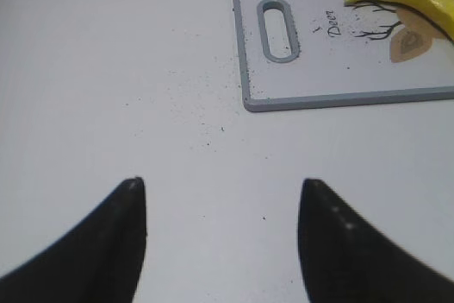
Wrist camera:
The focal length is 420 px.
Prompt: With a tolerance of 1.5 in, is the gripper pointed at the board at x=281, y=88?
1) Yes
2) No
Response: 2

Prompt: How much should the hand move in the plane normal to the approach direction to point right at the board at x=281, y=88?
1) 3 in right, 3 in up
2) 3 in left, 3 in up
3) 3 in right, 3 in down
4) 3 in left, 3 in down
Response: 3

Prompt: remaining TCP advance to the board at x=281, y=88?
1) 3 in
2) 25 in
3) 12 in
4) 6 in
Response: 3

